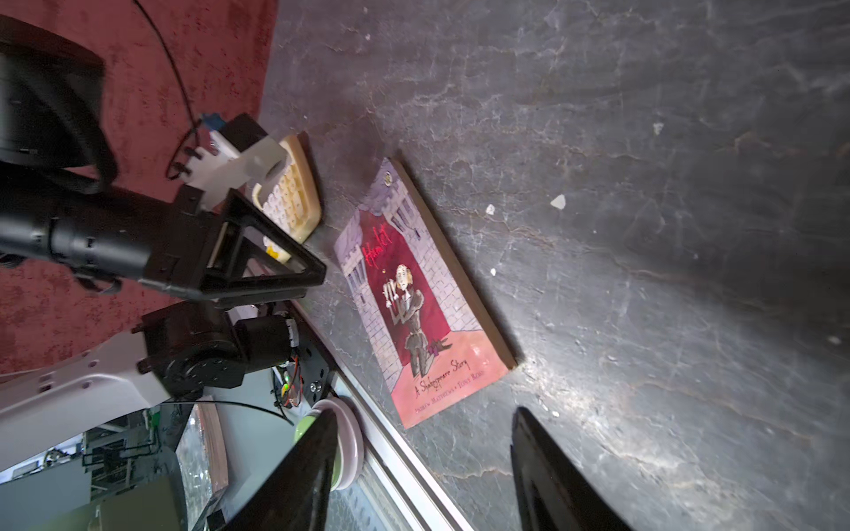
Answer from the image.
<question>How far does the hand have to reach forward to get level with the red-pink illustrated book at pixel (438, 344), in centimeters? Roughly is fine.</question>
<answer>13</answer>
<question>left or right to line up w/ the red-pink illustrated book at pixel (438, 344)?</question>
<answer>right</answer>
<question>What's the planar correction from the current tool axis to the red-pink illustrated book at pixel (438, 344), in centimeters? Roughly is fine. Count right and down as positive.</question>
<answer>[2, 8]</answer>
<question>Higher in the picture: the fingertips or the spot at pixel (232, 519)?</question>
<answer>the fingertips</answer>
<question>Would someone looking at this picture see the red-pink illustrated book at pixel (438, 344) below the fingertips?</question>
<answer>no</answer>
